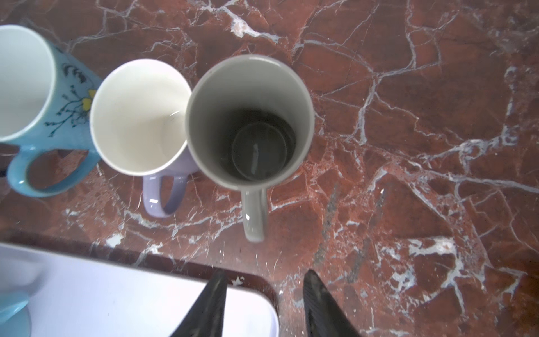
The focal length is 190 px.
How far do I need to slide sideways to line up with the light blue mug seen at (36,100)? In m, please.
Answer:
left: 0.207 metres
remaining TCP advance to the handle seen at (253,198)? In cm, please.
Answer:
4.2 centimetres
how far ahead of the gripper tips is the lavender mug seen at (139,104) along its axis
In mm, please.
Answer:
126 millimetres
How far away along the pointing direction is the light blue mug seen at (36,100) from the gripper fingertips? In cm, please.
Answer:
12.5 centimetres
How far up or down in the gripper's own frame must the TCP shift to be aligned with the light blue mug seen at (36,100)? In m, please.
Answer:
up: 0.063 metres
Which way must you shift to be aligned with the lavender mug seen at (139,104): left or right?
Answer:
left
